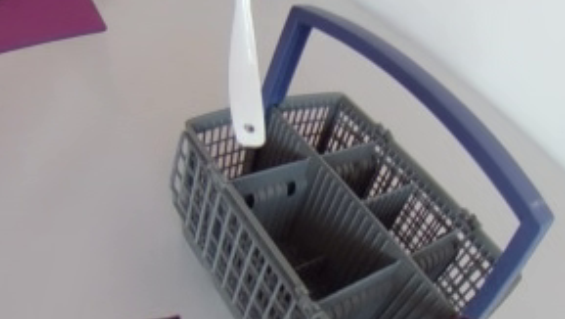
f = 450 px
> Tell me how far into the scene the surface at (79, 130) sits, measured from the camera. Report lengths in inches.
The surface at (79, 130) sits about 18.0 inches away.
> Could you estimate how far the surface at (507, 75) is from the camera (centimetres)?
70.8 centimetres.
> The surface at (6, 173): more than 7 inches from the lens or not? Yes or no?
yes
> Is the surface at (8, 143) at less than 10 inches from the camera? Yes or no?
no
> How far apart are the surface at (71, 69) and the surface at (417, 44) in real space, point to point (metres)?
That's roughly 0.645 metres.
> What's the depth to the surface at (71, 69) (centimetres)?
The surface at (71, 69) sits about 54.0 centimetres away.
